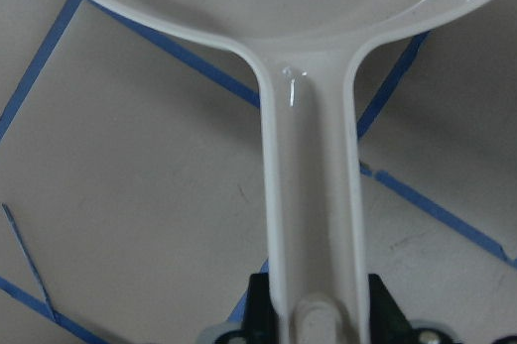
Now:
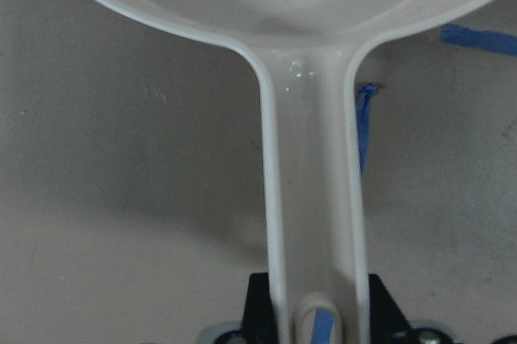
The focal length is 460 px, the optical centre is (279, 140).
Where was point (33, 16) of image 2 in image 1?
[147, 66]
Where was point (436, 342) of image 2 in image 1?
on the gripper
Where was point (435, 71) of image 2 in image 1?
[363, 195]
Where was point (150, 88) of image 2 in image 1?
[195, 134]
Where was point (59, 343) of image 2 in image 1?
[74, 259]
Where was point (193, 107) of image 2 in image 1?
[215, 155]
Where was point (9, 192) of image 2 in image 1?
[87, 159]
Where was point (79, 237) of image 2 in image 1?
[116, 202]
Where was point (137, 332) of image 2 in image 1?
[123, 273]
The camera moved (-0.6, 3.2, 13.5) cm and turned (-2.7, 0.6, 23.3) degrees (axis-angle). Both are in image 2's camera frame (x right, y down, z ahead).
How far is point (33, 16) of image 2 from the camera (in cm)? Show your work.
In image 1: (147, 66)
Lens distortion: small
With the camera's turn undone = (147, 66) rotated by (2.7, -0.6, -23.3) degrees = (118, 104)
Disparity in y = 104 − 16 = 88 px
Pixels from centre = 104 − 140 = -36 px
Depth = (focal length × move down − pixels from centre × move ahead) ÷ disparity = (460 × 3.2 − (-36) × 13.5) ÷ 88 = (1472 − (-486)) ÷ 88 = 1958 ÷ 88 = 22.2 cm
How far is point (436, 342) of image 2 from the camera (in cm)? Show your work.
In image 1: it moves with the camera, so can't triangulate
Depth by eye ≈ 11.1 cm
